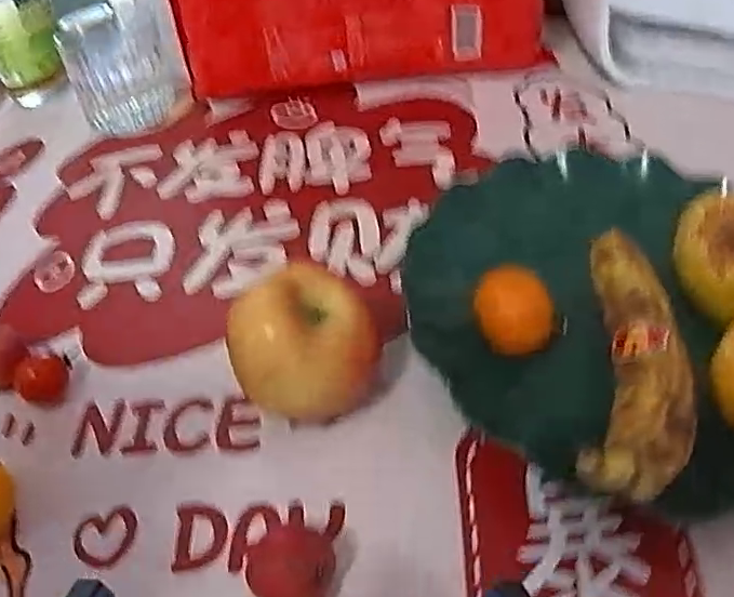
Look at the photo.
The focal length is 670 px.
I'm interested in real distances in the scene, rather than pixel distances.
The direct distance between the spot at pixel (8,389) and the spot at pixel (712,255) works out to 0.359m.
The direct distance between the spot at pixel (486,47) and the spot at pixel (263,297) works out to 0.341m.
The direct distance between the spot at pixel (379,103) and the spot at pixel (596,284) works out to 0.258m.
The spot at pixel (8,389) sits 0.307m from the camera.
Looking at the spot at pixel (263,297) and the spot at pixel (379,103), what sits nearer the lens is the spot at pixel (263,297).
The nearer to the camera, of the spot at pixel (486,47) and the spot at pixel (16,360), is the spot at pixel (16,360).
